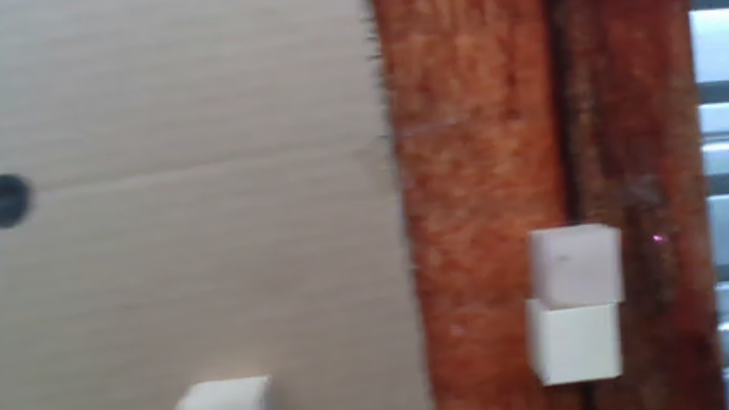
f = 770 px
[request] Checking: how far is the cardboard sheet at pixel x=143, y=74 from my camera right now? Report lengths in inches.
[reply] 12.4
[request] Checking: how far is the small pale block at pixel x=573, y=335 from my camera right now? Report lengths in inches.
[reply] 12.3
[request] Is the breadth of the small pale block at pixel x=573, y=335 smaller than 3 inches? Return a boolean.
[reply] true
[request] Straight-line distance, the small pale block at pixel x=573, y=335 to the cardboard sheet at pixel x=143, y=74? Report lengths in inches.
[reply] 8.0
